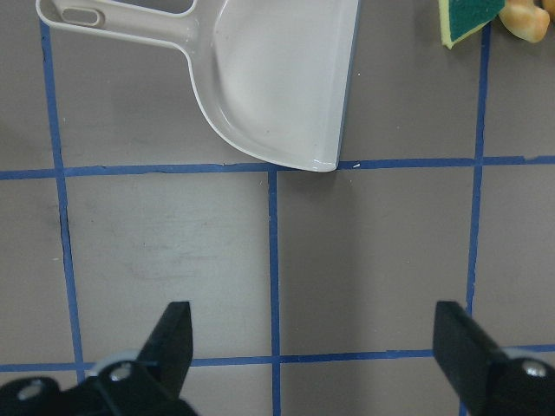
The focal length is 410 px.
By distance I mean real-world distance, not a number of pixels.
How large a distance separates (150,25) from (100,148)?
0.152 m

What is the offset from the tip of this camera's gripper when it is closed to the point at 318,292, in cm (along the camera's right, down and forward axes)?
(2.9, 6.4, 32.6)

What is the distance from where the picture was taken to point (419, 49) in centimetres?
44.6

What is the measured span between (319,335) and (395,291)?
106 millimetres

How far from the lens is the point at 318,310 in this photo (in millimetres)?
489

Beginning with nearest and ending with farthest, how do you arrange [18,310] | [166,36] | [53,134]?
[166,36]
[53,134]
[18,310]

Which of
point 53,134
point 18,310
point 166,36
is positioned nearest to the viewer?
point 166,36

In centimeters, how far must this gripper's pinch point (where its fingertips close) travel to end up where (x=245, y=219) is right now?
31.5

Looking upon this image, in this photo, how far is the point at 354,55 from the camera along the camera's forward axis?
17.46 inches

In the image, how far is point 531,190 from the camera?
475 millimetres

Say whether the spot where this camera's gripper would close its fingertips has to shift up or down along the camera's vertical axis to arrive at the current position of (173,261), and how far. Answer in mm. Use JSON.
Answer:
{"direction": "down", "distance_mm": 25}

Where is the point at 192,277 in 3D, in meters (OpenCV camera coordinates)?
(-0.109, 0.083, 0.477)

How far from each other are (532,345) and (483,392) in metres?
0.525

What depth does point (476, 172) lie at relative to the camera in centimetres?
46.9

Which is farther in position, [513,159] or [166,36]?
[513,159]

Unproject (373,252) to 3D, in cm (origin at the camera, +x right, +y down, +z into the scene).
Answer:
(10.5, 5.4, 48.0)

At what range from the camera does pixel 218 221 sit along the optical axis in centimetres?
46.7

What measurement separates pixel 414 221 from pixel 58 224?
0.410 m

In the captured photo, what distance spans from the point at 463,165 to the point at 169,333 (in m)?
0.432

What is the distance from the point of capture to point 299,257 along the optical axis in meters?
0.478

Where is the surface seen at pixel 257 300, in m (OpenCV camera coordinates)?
(-0.032, 0.111, 0.484)

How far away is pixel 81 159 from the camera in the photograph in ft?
1.477

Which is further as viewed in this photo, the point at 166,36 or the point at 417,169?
the point at 417,169

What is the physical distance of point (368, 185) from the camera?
0.467 m

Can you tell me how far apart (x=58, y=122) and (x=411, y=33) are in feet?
1.306

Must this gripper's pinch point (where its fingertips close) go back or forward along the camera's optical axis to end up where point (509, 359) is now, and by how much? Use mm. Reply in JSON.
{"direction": "back", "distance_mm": 55}

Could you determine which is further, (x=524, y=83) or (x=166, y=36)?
(x=524, y=83)
